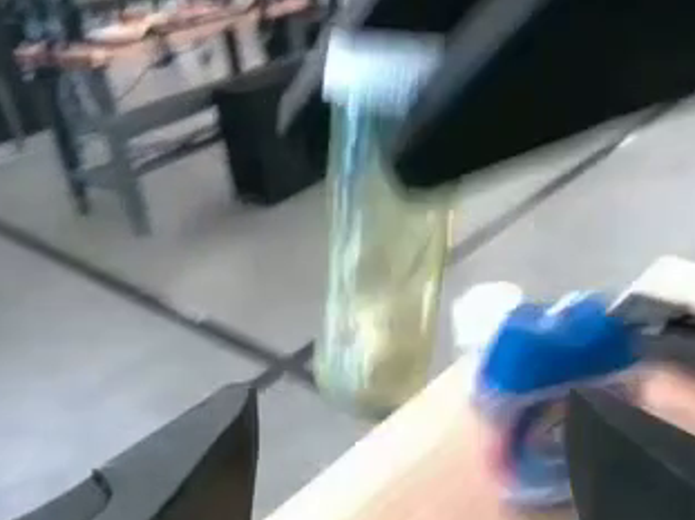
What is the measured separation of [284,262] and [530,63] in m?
2.855

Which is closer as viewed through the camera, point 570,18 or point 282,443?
point 570,18

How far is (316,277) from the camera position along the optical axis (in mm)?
2768

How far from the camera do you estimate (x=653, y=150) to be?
352.2 cm

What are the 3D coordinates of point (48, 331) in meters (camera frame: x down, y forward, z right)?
(0.266, 2.684, -1.107)

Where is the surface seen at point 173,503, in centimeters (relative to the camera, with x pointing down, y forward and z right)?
(2.3, 6.9, -1.7)

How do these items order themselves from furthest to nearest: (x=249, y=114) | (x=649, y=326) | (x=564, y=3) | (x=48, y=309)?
(x=249, y=114)
(x=48, y=309)
(x=649, y=326)
(x=564, y=3)

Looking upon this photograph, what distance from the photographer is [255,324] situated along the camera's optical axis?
2507mm

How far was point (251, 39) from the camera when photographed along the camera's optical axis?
162.90 inches

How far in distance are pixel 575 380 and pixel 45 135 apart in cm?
511.2

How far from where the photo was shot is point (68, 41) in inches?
132.41

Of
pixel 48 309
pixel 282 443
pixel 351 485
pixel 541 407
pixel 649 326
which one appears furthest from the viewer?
pixel 48 309

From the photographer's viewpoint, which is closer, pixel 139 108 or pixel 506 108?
pixel 506 108

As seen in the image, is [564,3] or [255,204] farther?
[255,204]

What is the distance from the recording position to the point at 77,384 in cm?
231.4

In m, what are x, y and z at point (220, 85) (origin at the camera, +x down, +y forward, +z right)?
(-0.809, 3.425, -0.591)

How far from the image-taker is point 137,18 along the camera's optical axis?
3581mm

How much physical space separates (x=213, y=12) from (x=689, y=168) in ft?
7.719

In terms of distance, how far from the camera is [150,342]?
250.1 cm

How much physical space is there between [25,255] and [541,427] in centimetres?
346.4

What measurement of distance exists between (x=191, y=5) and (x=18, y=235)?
144.5 cm

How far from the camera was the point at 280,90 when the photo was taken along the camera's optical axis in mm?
3430

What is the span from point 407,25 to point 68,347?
2649mm
